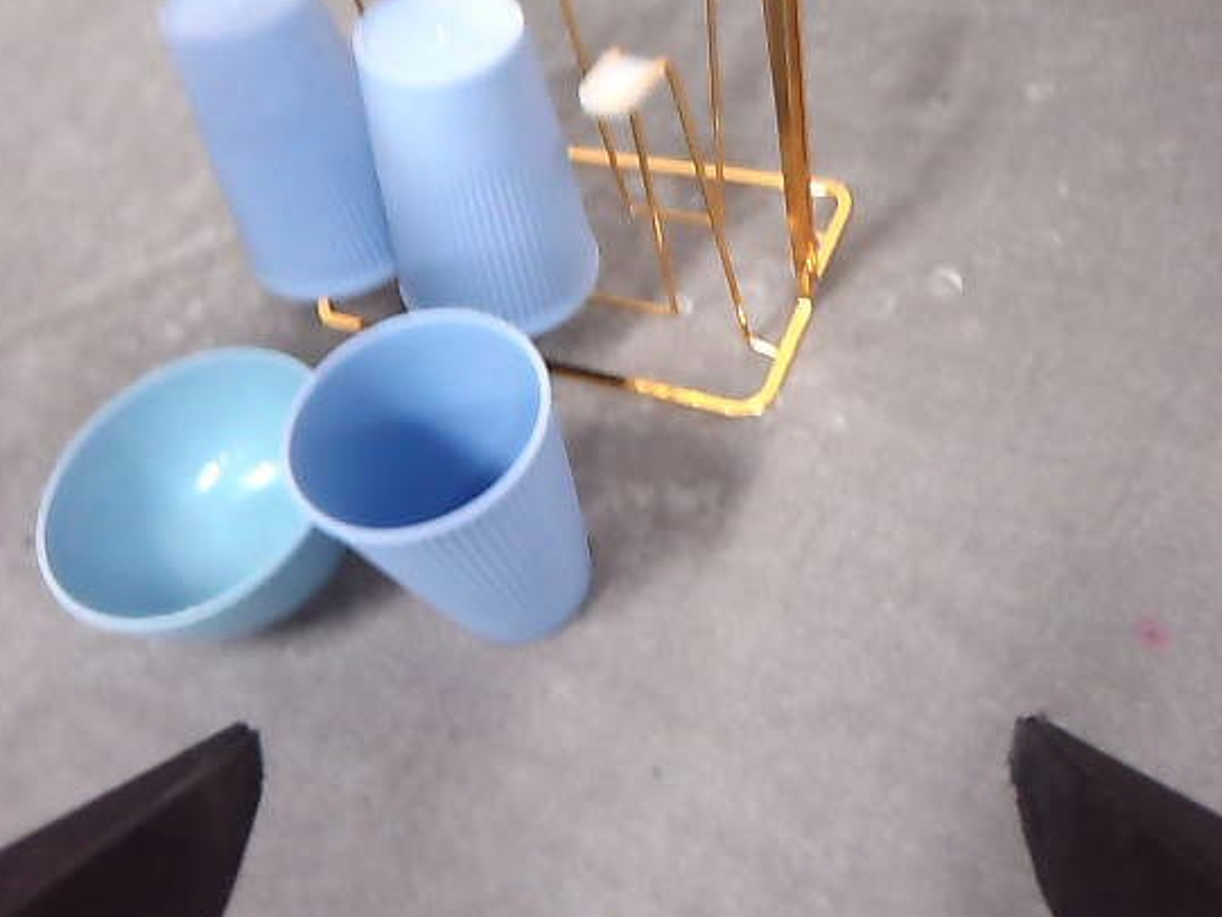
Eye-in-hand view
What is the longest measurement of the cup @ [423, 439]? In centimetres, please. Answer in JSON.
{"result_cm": 10.6}
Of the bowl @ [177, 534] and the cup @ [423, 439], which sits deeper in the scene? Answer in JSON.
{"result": "bowl"}
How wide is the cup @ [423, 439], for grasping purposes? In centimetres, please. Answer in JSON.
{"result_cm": 7.5}
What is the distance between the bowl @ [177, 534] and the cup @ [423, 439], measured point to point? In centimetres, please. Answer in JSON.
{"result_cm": 13.4}
